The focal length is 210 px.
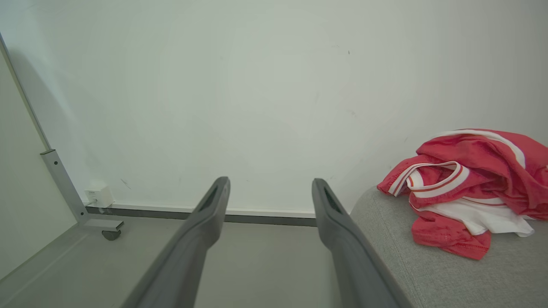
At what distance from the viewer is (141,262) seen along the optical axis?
726 millimetres

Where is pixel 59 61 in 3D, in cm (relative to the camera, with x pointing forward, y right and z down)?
(68.7, -74.3, -38.0)

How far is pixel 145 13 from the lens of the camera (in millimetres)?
579

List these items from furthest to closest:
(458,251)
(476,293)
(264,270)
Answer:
1. (264,270)
2. (458,251)
3. (476,293)

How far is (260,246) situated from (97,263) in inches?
23.14

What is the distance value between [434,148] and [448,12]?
0.41m

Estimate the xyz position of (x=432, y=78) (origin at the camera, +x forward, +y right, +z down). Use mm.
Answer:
(539, 421, -245)

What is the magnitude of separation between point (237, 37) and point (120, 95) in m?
0.46

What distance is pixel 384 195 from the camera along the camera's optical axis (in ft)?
1.33

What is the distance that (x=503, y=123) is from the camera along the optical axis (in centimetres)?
55.4

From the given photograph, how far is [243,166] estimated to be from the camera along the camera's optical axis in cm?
75.6

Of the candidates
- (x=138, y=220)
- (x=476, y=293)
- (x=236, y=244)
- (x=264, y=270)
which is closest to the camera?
(x=476, y=293)

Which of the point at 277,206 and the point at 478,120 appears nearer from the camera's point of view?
the point at 478,120

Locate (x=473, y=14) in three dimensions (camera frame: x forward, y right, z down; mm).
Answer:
(461, 475, -370)

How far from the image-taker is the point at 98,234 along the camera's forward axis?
86.3 centimetres

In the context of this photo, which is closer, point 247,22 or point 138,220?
point 247,22

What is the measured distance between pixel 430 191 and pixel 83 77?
3.385 ft

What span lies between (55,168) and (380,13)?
43.99 inches

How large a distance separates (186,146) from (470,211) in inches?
30.21

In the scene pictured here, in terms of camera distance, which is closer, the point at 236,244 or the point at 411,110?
the point at 411,110

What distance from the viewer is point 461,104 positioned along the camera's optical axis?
1.816 feet

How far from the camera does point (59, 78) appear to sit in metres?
0.72

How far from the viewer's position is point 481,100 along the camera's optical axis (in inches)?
21.22
